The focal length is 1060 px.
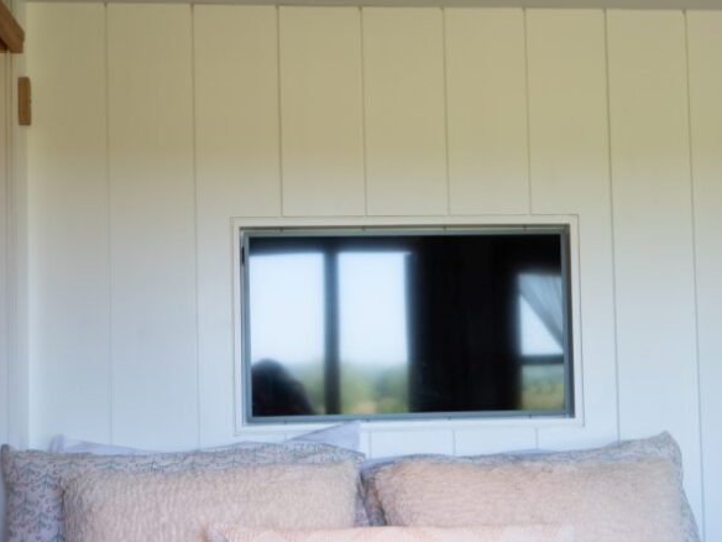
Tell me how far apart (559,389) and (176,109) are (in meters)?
1.08

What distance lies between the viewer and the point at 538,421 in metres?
2.40

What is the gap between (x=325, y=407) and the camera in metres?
2.37

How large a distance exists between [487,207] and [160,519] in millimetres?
1074

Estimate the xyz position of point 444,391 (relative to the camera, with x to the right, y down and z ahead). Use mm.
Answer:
(191, 278, 2400)

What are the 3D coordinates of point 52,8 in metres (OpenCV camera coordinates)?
(-0.70, -0.59, 2.43)

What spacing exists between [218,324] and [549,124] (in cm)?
90

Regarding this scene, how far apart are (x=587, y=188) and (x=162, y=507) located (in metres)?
1.26

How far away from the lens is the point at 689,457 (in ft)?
7.99

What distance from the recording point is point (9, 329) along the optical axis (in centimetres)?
224

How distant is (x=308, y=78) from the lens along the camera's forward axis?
8.08 feet

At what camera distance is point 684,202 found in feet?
8.26

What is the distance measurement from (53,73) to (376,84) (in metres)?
0.73

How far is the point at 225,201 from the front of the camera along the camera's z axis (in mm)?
2407

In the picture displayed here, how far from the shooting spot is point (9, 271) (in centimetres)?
225

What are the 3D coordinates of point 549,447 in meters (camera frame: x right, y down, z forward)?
(0.43, 0.41, 2.39)

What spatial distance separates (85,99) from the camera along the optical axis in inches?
95.0

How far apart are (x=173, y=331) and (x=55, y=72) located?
2.10ft
